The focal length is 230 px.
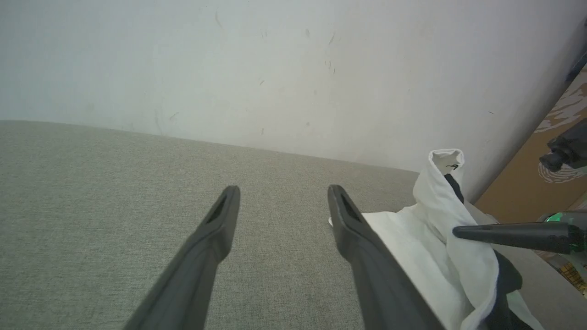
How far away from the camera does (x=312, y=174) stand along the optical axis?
434 mm

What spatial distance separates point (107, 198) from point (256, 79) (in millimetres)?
412

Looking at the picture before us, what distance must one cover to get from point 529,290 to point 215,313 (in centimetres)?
46.3

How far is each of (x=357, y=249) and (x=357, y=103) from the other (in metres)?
0.643

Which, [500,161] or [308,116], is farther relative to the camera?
[500,161]

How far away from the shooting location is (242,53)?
1.737ft

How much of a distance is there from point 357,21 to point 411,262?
0.540 meters

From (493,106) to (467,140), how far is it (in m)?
0.147

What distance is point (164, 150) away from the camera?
15.19 inches

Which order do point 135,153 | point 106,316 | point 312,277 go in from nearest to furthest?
point 106,316 < point 312,277 < point 135,153

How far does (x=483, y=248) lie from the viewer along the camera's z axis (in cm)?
20.3

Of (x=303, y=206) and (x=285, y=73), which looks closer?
(x=303, y=206)

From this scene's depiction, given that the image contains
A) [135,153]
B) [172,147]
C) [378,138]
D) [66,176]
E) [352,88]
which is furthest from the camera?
[378,138]

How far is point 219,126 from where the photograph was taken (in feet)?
1.982

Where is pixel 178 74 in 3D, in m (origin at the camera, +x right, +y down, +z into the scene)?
(-0.258, -0.194, 0.520)

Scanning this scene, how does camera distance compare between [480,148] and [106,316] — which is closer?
[106,316]

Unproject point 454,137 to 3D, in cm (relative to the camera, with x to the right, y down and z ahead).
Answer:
(60.4, -7.8, 82.8)

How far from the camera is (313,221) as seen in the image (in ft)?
1.014

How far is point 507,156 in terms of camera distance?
3.143ft

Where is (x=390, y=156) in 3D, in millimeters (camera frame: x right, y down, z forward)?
(350, -6, 802)

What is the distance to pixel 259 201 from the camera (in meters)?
0.315

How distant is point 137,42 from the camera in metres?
0.471

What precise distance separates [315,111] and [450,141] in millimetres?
563
